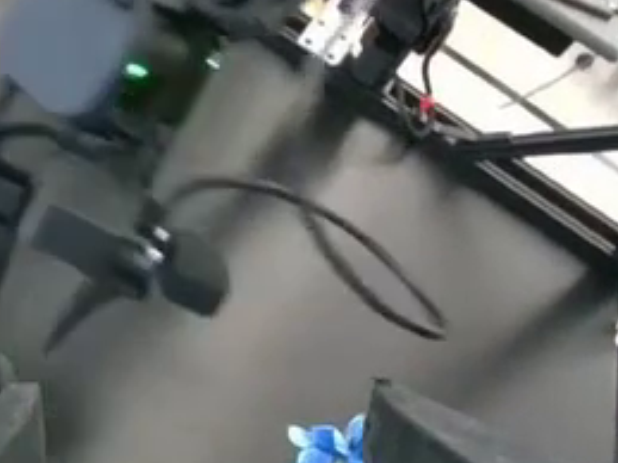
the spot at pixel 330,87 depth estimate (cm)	90
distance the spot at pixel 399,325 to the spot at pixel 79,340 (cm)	30
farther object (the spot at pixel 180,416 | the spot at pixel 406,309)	spot at pixel 406,309
